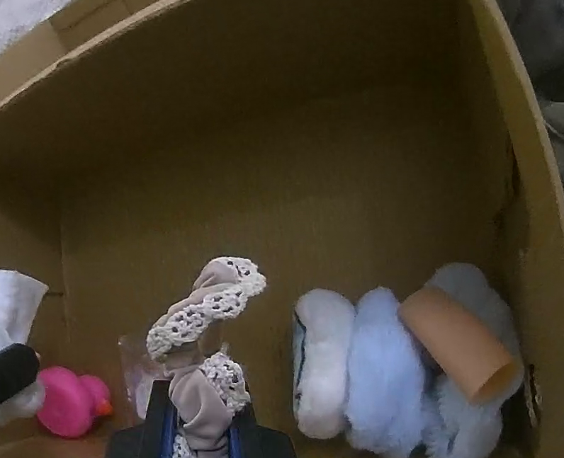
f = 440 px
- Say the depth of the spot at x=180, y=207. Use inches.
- The depth is 9.9 in.
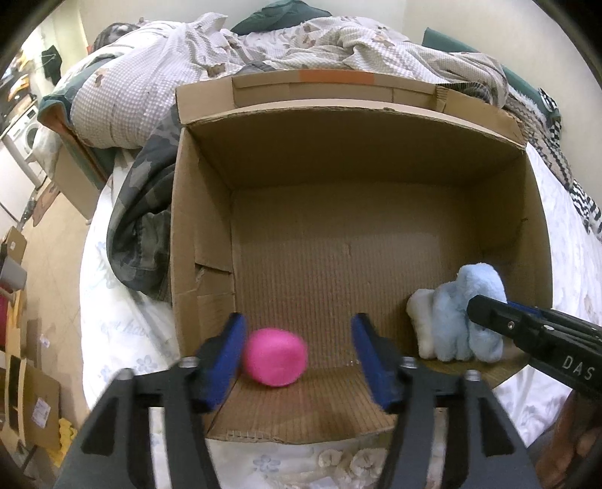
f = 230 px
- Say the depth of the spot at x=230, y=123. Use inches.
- The depth is 4.6 in.
